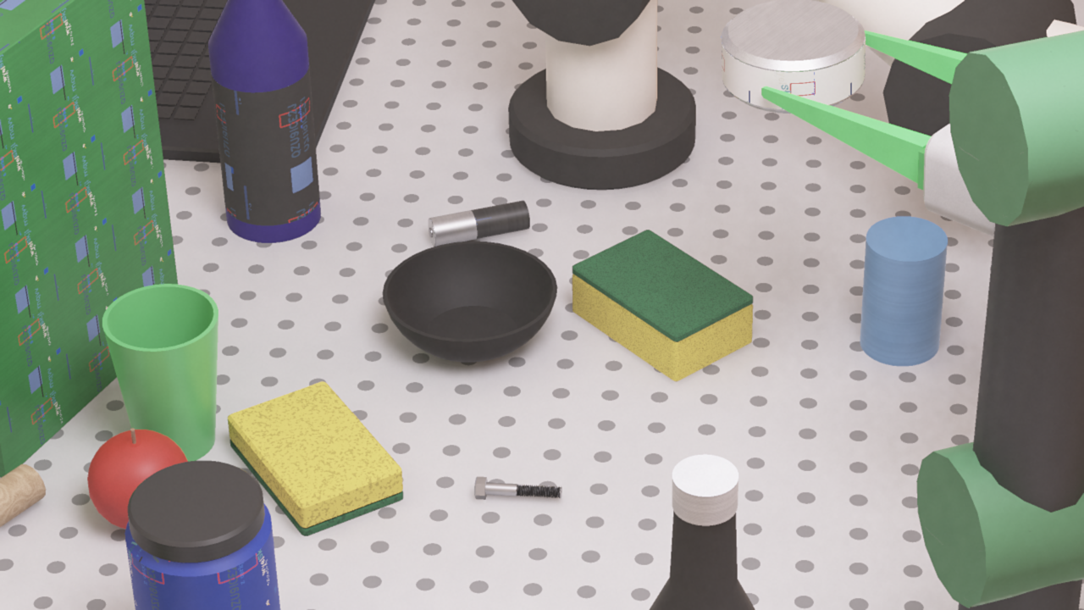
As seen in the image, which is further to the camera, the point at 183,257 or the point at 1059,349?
the point at 183,257

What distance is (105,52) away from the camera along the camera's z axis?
1685 mm

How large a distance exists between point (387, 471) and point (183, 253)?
323 mm

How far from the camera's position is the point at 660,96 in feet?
6.59

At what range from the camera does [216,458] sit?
1.72 meters

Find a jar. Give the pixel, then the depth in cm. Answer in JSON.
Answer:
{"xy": [201, 540], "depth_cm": 146.3}

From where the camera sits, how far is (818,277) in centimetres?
187.5

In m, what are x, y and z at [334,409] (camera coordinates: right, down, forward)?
(-0.132, 0.067, 1.722)

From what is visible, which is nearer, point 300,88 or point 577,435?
point 577,435

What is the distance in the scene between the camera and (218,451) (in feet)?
5.67

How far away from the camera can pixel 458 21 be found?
2178mm

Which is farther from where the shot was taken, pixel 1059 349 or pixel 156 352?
pixel 156 352

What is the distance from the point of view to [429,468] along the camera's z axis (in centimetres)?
171.2

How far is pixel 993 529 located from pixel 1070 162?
225 mm

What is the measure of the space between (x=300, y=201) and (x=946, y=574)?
0.65 meters

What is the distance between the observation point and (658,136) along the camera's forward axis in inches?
77.28

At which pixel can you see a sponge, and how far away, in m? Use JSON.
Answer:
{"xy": [662, 304], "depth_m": 1.785}

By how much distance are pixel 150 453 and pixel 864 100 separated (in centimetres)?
69.0

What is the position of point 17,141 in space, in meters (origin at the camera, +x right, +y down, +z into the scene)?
(-0.315, -0.098, 1.626)
